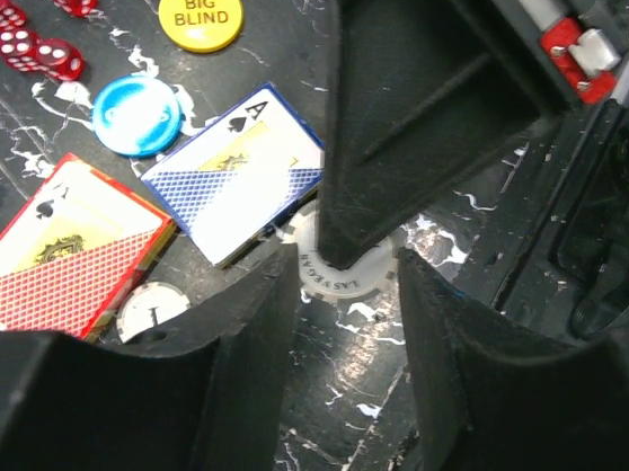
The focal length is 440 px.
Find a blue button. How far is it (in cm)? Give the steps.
Position in the image: (136, 109)
Edge pixels: (92, 116), (182, 116)
Size in pixels = 182 - 92 = 90 px
Actual size: about 5.0 cm
Distance from the camera = focal length * actual size / size in pixels = 440 * 5.0 / 90 = 24.4 cm
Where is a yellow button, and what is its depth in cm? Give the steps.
Position in the image: (201, 9)
Edge pixels: (159, 14), (242, 14)
Size in pixels = 242 - 159 = 83 px
Actual size: about 5.1 cm
Distance from the camera = focal length * actual size / size in pixels = 440 * 5.1 / 83 = 27.0 cm
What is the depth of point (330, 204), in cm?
13.8
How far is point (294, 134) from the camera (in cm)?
25.4
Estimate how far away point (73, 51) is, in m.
0.252
